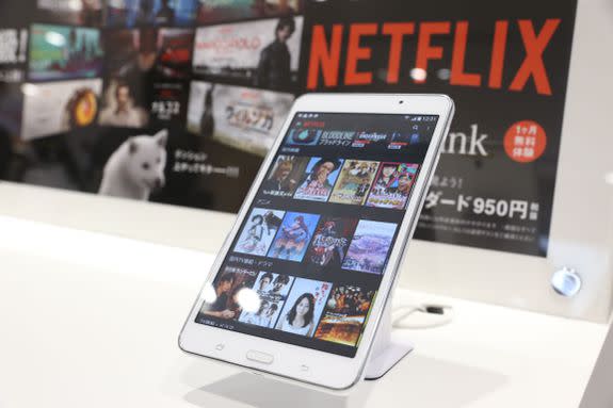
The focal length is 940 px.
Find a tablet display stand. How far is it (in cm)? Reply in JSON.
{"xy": [385, 348], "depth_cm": 57.6}
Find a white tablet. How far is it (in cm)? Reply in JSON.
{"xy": [320, 237], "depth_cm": 54.6}
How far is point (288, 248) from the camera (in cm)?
54.9
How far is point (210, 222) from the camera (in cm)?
83.9
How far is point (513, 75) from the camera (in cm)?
73.1
